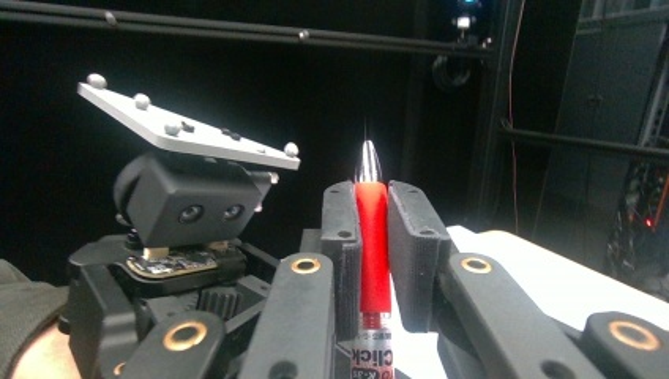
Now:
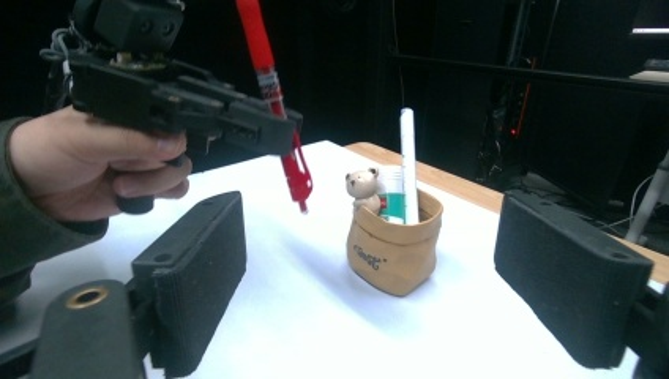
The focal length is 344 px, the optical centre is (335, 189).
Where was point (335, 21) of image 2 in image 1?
[445, 93]
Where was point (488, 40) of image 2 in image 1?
[627, 117]
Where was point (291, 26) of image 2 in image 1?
[400, 96]
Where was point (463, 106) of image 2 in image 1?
[590, 190]
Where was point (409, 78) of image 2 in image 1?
[523, 154]
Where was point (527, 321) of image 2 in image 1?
out of view
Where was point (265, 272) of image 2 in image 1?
out of view
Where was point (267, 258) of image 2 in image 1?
out of view
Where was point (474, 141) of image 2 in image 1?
[603, 231]
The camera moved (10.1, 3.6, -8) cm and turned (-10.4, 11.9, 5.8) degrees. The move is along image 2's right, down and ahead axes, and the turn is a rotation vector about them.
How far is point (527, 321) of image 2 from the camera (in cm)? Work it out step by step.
In image 1: out of view, so can't triangulate
Depth by eye ≈ 28.3 cm
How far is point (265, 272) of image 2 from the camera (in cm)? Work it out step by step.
In image 1: out of view, so can't triangulate
Depth by eye ≈ 33.5 cm
